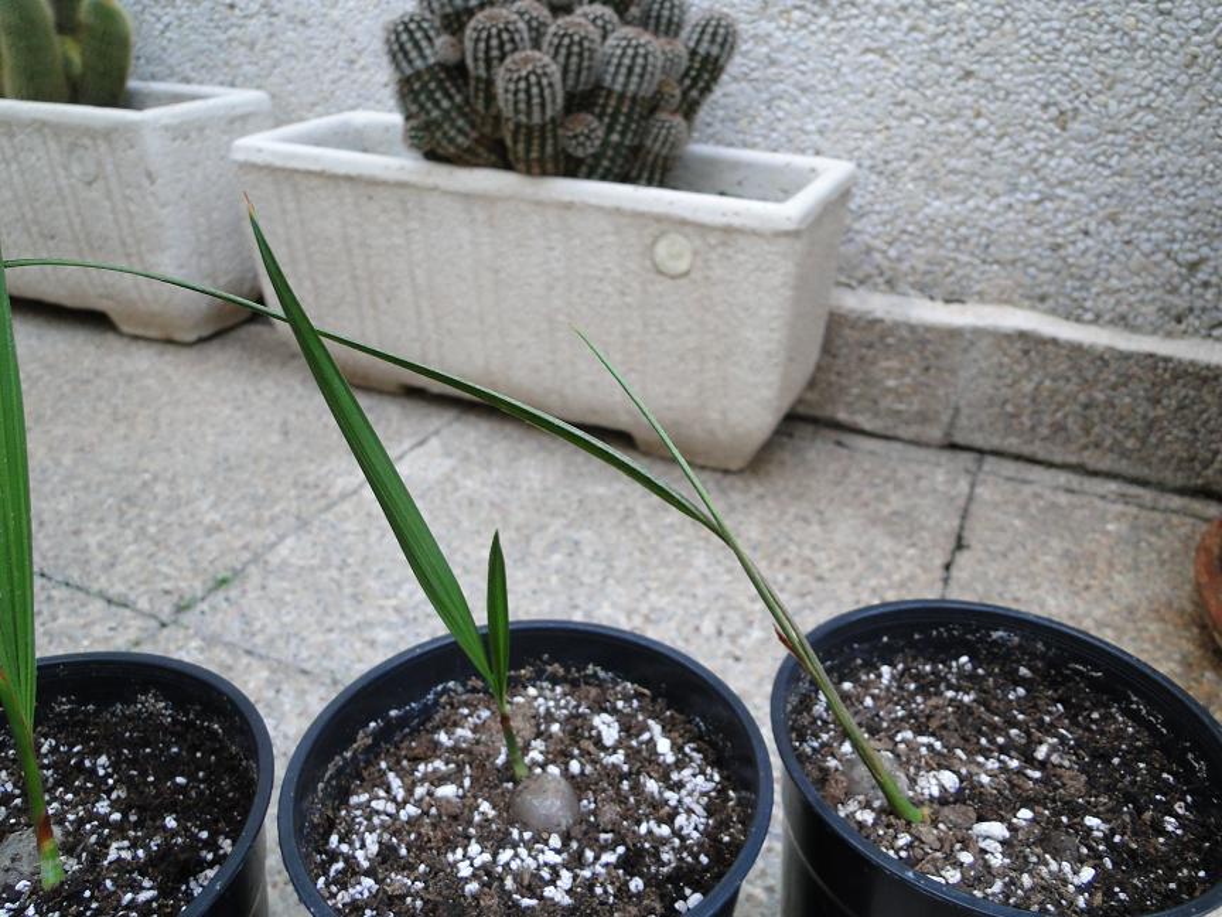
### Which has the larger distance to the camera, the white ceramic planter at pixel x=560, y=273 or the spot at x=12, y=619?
the white ceramic planter at pixel x=560, y=273

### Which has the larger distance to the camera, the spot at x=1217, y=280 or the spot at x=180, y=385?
the spot at x=180, y=385

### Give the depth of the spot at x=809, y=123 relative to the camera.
39.4 in

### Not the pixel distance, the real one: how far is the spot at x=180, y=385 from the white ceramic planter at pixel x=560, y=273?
12.3 in

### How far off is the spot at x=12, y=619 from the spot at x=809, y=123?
25.0 in

